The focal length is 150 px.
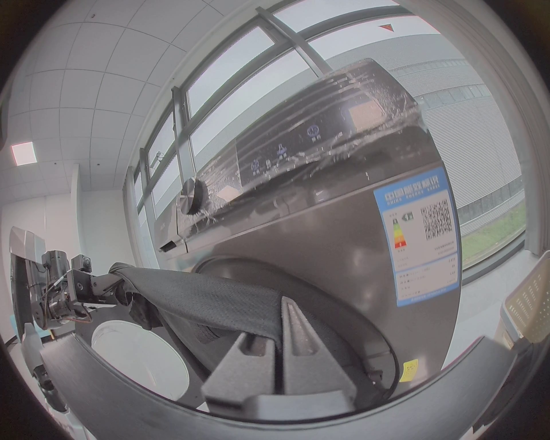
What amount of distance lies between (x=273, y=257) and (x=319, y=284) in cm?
5.8

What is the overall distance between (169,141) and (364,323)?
7.924ft

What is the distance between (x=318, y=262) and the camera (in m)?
0.138

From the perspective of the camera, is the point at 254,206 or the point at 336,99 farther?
the point at 254,206

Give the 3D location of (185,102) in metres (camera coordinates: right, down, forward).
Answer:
(-1.176, -1.523, 1.445)

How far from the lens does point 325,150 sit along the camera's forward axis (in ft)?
0.366

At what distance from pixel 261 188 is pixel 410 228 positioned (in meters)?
0.140

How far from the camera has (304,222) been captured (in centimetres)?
14.0

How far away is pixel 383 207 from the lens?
0.104m

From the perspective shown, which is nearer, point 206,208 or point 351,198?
point 351,198

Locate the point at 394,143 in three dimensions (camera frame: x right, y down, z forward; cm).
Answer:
(9.4, -6.1, 9.1)

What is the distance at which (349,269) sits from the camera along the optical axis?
0.124 meters

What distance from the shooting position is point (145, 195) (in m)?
2.175

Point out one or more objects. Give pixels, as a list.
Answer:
- pale perforated laundry basket (532,297)

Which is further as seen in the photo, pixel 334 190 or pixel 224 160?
pixel 224 160

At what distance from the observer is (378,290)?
4.41 inches

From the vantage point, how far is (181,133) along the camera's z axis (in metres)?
1.405

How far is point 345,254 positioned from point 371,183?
2.59 inches
